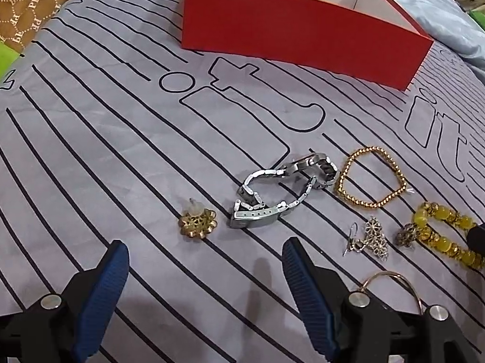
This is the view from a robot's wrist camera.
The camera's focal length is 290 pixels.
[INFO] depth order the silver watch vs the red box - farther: The red box.
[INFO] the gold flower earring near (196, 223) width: 2 centimetres.
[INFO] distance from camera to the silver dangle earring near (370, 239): 15 centimetres.
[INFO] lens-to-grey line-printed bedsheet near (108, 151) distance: 16 centimetres.
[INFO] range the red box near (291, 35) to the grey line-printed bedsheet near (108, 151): 17 centimetres.
